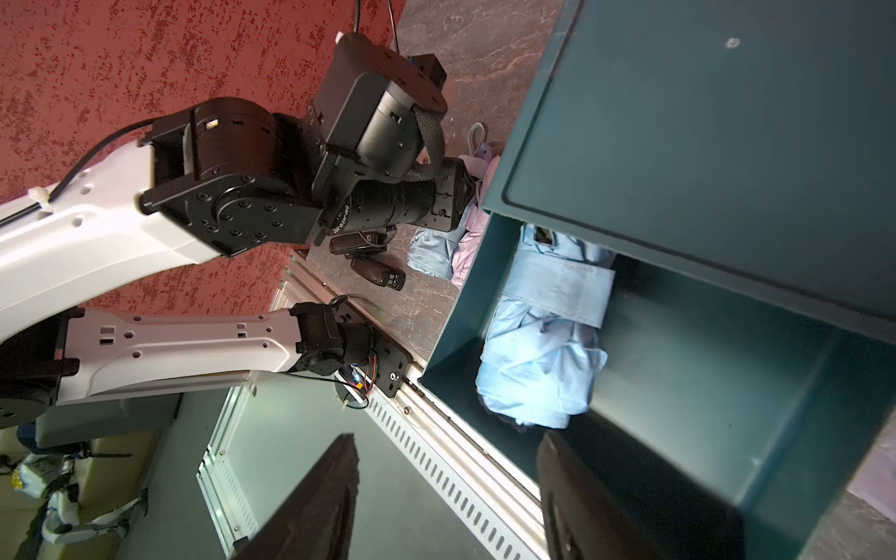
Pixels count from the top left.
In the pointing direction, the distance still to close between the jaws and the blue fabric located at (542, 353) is 8 cm.
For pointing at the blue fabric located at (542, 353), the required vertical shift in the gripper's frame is down.
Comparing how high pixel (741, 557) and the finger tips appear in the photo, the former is lower.
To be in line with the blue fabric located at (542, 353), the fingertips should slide 6 cm to the right.
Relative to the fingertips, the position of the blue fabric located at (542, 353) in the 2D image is higher.
